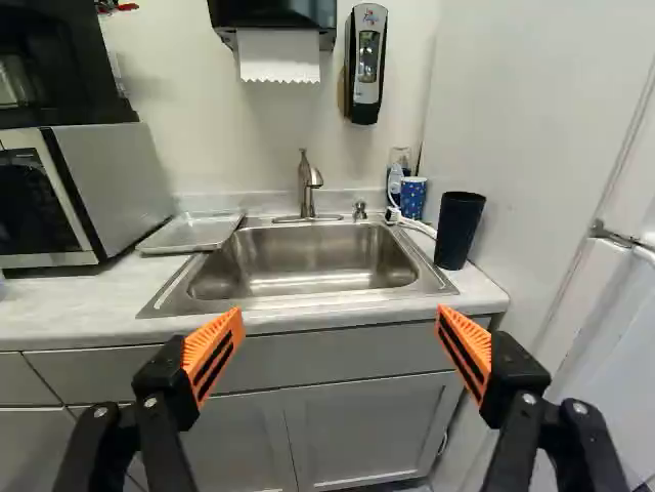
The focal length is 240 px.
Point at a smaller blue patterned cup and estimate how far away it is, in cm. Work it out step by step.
Pixel: (412, 194)
Endpoints: (401, 196), (425, 199)
Size in the image = √((425 − 401)² + (199 − 196)²) = 24 px
Actual size ≈ 8.3 cm
Depth = focal length × actual size ÷ size in the image = 240 × 8.3 ÷ 24 = 83.0 cm
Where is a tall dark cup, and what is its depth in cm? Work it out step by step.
Pixel: (461, 230)
Endpoints: (453, 270), (464, 191)
Size in the image = √((464 − 453)² + (270 − 191)²) = 80 px
Actual size ≈ 18.3 cm
Depth = focal length × actual size ÷ size in the image = 240 × 18.3 ÷ 80 = 54.9 cm
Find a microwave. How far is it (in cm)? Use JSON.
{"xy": [112, 179], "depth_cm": 60.7}
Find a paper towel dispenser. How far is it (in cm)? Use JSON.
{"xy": [275, 51], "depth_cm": 61.3}
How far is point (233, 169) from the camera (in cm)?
89.9
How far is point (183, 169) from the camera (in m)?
0.876
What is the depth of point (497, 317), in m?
0.525
